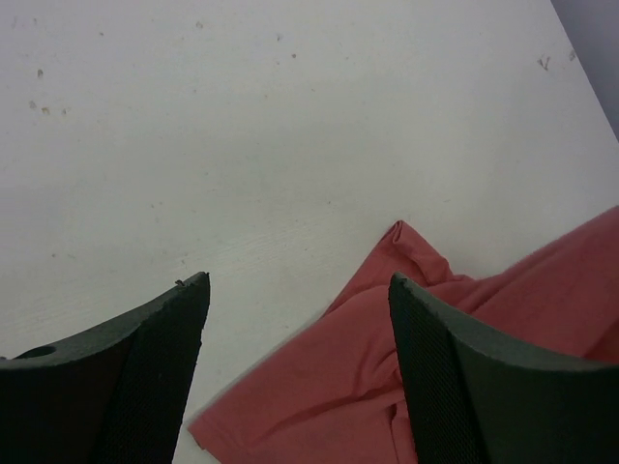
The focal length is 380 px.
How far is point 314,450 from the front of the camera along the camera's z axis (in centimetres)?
33.8

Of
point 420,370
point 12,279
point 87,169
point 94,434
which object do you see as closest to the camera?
point 94,434

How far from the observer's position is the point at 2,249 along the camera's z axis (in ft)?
0.970

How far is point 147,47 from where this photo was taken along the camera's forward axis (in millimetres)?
379

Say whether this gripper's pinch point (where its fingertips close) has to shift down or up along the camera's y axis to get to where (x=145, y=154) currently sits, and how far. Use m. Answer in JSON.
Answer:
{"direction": "up", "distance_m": 0.101}

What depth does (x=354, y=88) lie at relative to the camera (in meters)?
0.459

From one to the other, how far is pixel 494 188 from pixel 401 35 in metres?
0.243

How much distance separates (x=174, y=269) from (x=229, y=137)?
14.5cm

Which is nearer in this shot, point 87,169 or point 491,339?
point 491,339

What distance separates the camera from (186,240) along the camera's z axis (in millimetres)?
347

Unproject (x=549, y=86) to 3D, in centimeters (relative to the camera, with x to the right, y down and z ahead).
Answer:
(37.6, -23.9, 59.9)

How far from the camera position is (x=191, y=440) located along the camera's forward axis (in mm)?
309

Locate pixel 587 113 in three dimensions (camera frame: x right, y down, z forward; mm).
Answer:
(450, -201, 617)

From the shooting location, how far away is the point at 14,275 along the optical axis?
0.965ft

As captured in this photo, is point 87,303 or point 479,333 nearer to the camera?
point 479,333

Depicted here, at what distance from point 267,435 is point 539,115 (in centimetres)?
57.9

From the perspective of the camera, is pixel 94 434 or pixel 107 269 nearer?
pixel 94 434

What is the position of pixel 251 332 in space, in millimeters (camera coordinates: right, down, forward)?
(-59, 89, 346)

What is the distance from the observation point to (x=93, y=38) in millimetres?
362

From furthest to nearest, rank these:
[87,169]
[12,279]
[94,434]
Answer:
[87,169] > [12,279] > [94,434]

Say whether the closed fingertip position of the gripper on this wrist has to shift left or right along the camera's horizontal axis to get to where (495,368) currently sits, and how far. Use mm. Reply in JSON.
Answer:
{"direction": "right", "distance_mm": 39}

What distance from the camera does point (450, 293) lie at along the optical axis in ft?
1.322

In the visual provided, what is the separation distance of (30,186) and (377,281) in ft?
1.084

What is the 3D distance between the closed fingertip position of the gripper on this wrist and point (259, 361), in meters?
0.219

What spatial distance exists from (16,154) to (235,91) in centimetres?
20.6

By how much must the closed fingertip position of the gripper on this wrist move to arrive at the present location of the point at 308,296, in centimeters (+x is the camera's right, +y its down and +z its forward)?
(0.0, 3.6, 22.6)

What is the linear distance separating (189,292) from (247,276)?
0.775 feet
